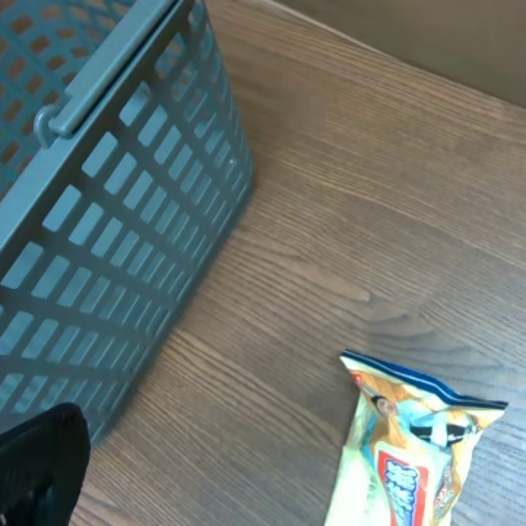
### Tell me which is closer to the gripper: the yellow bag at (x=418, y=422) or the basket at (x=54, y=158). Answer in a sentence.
The fingertips lie closer to one of the yellow bag and the basket: the basket.

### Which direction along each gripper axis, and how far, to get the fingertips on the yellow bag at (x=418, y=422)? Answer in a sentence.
The gripper should go 6.9 cm to the right, 19.0 cm down and 19.4 cm forward.

